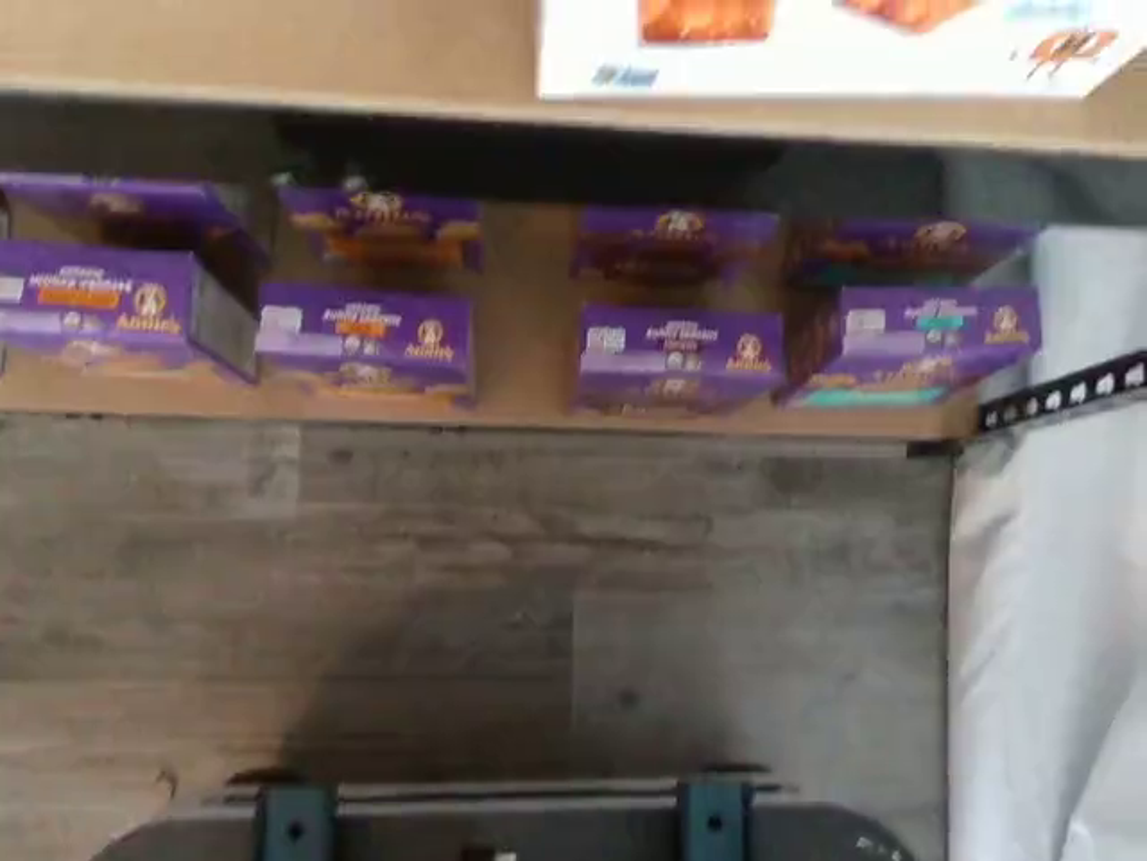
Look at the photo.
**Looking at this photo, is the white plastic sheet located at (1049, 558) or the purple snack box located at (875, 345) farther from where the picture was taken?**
the white plastic sheet

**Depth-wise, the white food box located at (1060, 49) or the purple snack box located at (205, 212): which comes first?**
the white food box

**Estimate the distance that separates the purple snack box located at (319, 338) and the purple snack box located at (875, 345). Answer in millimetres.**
374 millimetres

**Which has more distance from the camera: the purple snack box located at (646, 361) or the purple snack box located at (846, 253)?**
the purple snack box located at (846, 253)

